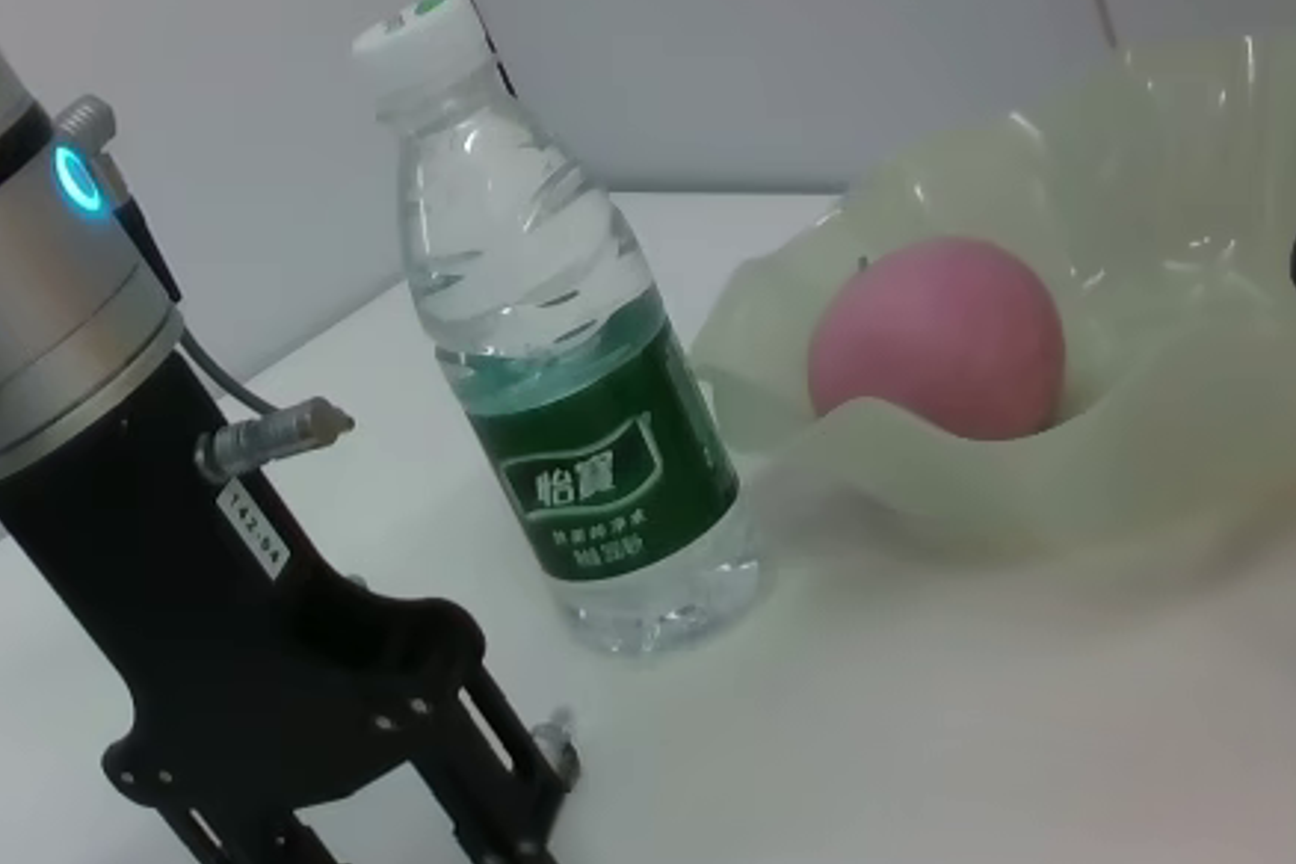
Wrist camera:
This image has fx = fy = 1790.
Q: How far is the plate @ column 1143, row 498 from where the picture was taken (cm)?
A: 42.7 cm
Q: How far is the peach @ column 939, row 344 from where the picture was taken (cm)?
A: 46.4 cm
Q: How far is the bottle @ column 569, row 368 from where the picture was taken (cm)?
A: 45.0 cm
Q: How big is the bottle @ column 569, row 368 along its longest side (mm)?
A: 179 mm
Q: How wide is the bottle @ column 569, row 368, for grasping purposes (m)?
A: 0.059 m
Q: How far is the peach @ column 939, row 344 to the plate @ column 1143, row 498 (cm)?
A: 6.6 cm
